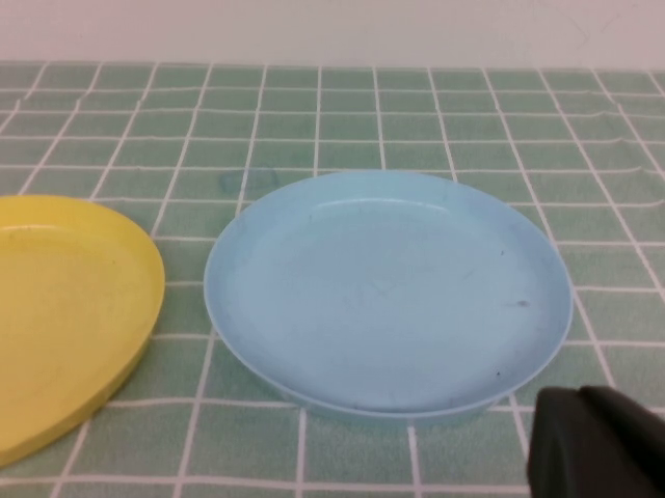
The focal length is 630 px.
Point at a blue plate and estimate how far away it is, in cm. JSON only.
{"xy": [387, 292], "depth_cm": 34.3}
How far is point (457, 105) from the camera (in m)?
0.493
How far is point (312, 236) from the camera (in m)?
0.375
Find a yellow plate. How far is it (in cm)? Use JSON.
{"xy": [65, 305], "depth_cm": 33.2}
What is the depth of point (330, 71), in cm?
53.0
